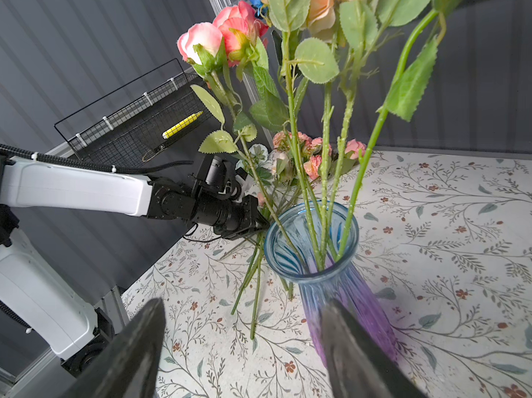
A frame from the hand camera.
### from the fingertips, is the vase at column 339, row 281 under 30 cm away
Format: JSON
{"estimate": true}

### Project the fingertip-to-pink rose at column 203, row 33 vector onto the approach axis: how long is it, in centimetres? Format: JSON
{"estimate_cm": 27.6}

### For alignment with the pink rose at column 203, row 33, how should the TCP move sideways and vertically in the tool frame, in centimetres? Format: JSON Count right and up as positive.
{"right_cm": -4.4, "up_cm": 9.0}

